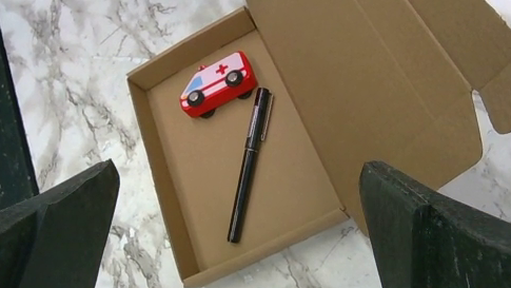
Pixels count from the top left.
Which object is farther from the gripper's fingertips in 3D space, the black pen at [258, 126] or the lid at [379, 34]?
black pen

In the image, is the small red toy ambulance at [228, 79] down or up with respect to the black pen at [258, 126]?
up

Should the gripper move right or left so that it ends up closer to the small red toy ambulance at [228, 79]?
left

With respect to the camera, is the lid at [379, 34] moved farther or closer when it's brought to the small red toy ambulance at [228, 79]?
farther

